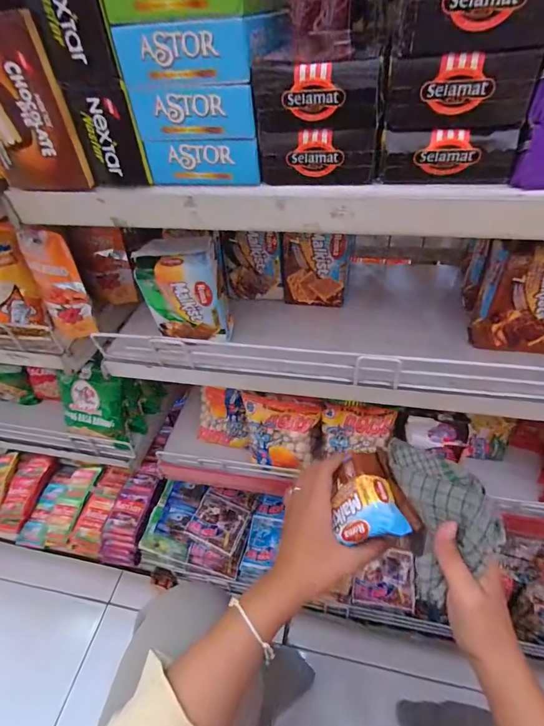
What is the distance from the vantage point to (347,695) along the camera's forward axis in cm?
99.1

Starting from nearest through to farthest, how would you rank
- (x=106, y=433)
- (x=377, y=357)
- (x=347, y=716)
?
(x=377, y=357) < (x=106, y=433) < (x=347, y=716)

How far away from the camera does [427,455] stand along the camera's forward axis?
37.0cm

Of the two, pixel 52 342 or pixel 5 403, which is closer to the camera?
pixel 52 342

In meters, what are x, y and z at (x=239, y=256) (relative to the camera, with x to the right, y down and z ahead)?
(-0.041, -0.135, 0.485)

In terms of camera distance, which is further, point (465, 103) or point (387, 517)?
point (387, 517)

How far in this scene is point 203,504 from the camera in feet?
2.429

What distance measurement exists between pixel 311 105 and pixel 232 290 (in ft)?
0.984

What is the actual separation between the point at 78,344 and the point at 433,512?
0.451 metres

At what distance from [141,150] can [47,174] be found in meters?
0.085

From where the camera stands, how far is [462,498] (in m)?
0.312

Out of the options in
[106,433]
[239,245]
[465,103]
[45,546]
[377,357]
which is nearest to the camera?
[465,103]

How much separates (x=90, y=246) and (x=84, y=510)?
1.958 ft

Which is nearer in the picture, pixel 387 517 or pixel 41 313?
pixel 387 517

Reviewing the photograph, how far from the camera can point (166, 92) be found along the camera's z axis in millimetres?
252

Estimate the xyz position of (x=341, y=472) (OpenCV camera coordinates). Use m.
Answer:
(0.070, 0.111, 0.385)

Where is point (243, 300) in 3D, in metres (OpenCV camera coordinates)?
(-0.039, -0.085, 0.518)

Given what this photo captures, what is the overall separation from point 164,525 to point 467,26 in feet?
2.587

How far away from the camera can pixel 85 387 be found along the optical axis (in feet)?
2.041

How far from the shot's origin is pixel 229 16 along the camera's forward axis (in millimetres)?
218

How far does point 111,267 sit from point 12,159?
0.686ft

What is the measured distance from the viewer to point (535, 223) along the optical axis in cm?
25.4

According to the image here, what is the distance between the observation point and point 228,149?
0.883ft
